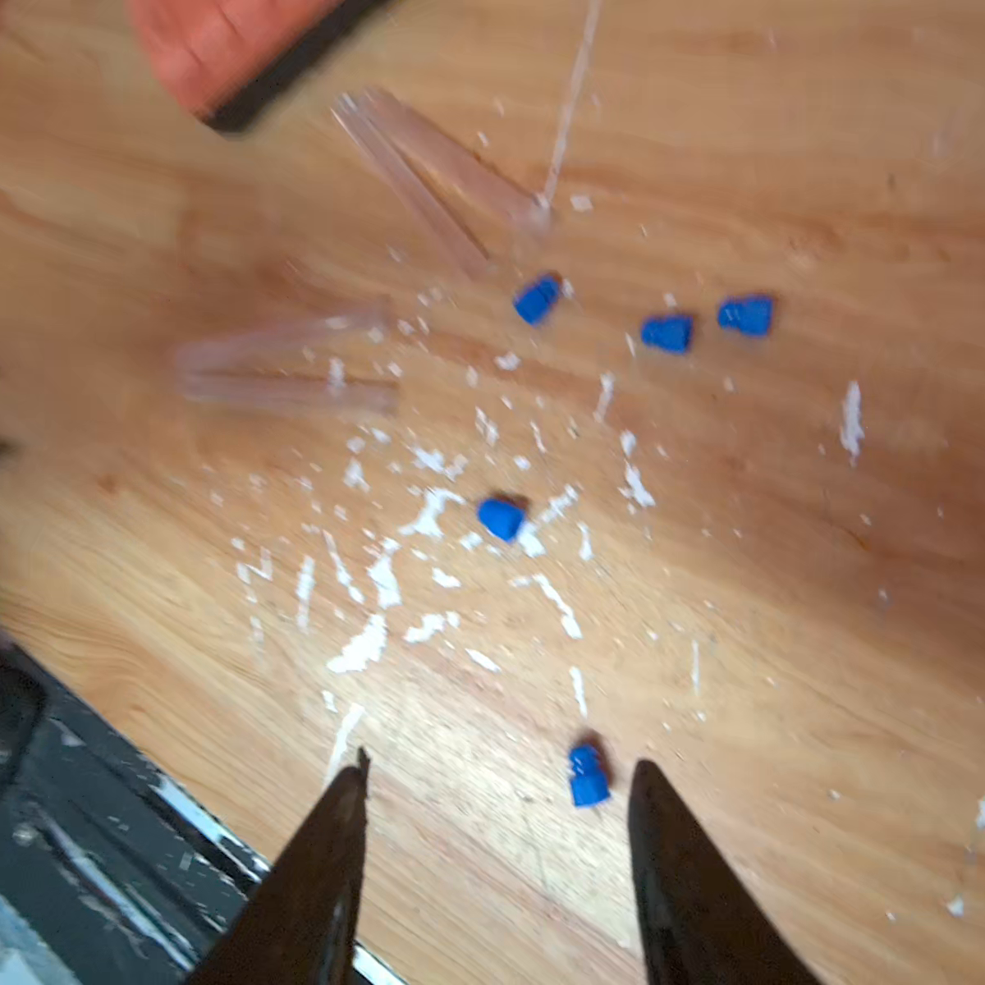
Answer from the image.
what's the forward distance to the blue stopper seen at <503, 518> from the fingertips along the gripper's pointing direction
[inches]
Still 6.4 inches.

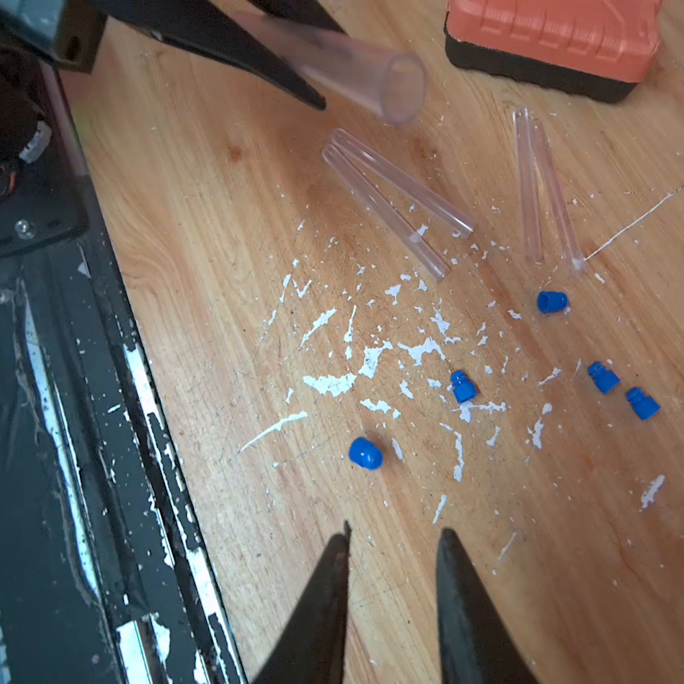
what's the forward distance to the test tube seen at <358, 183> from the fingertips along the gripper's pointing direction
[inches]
Still 11.5 inches.

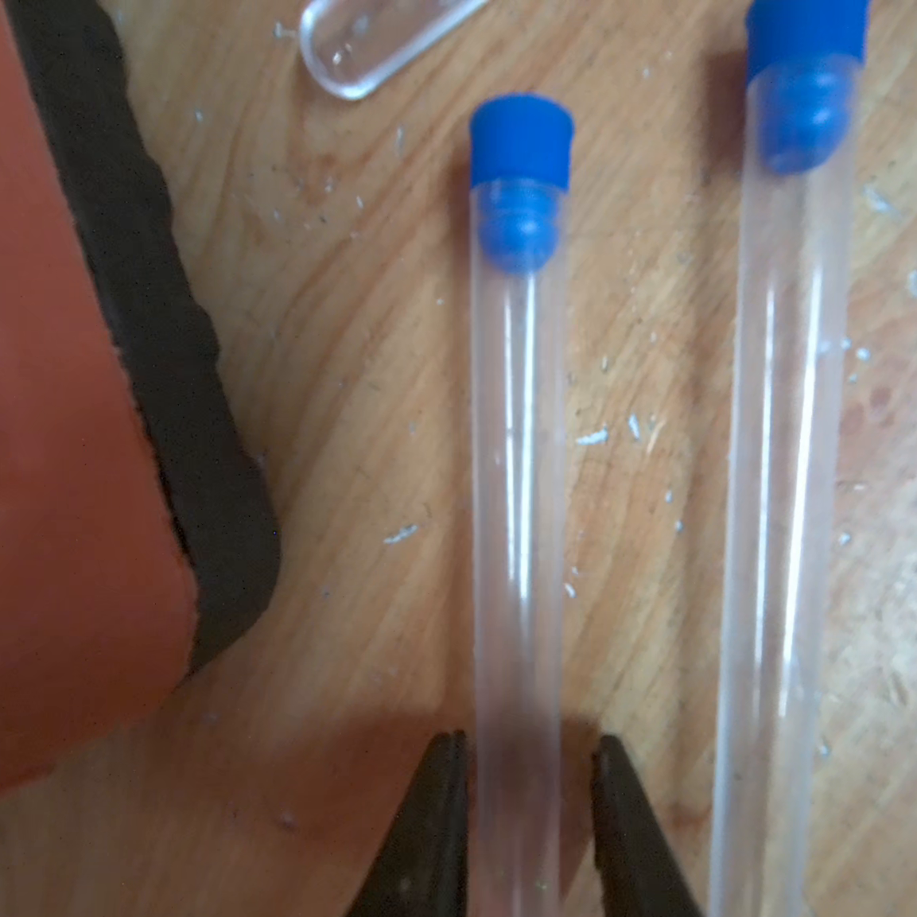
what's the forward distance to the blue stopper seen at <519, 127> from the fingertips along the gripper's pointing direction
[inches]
Still 1.2 inches.

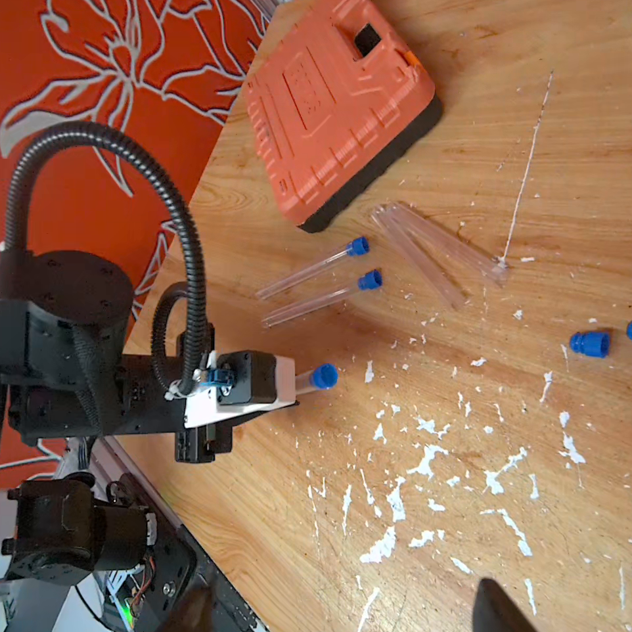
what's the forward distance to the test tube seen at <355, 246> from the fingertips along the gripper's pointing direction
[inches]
Still 15.1 inches.

